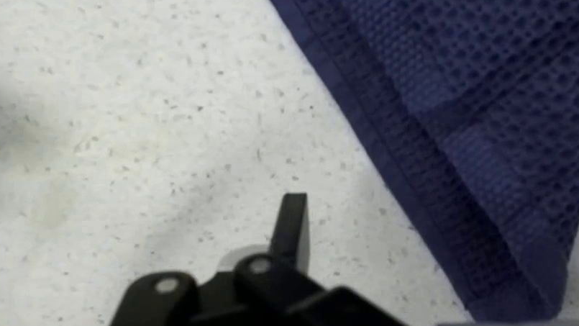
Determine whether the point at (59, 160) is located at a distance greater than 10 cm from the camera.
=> yes
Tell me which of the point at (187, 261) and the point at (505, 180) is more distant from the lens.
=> the point at (187, 261)
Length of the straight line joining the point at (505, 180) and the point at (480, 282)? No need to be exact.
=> 5 cm
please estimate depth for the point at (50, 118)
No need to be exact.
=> 23 cm
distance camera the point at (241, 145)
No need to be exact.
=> 21 cm
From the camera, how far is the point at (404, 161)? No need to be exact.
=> 19 cm
